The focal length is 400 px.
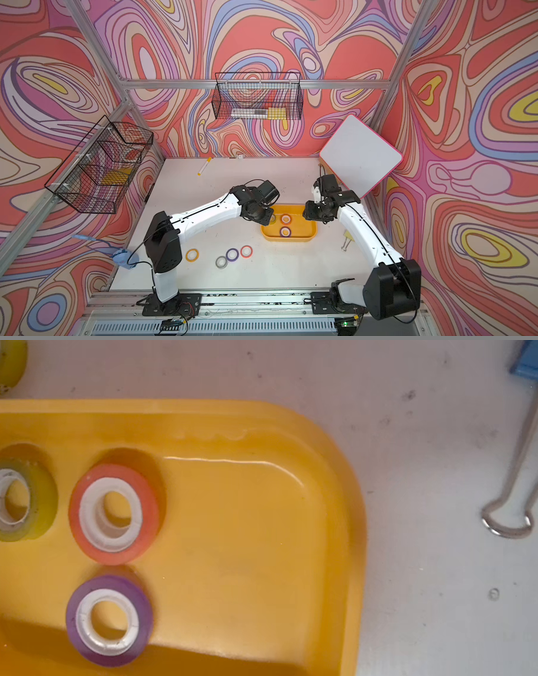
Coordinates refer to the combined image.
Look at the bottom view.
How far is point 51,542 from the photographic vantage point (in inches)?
9.45

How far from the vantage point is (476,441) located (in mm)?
218

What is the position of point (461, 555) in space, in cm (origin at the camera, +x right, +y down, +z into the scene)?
(9.5, 2.4, 22.0)

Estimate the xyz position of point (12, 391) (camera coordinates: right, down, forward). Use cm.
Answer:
(-16.8, -7.1, 24.2)

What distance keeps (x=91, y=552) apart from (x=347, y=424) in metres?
0.16

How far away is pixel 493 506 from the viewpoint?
0.21 metres

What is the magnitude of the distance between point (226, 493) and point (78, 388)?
11.2 cm

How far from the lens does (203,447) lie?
8.90 inches

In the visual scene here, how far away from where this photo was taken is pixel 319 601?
0.726 ft

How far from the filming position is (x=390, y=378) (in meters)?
0.22

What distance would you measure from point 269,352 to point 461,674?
18.9cm

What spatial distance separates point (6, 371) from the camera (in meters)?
0.23

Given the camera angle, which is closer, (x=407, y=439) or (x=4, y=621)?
(x=407, y=439)

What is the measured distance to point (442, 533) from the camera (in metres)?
0.22

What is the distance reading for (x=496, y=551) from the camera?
219mm

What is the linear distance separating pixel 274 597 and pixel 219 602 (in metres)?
0.03

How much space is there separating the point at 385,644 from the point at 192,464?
0.14 metres

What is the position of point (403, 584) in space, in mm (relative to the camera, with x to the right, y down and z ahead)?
(68, 39, 223)

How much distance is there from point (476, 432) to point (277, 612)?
0.13 metres

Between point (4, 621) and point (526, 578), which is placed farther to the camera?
point (4, 621)
